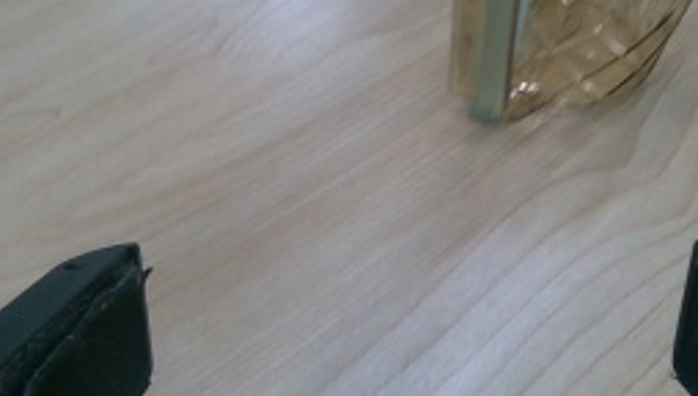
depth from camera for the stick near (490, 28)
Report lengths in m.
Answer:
0.166
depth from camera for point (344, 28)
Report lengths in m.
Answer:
0.253
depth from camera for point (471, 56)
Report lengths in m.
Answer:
0.179
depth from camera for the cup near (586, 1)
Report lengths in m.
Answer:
0.180
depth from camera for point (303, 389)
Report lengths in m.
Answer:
0.165
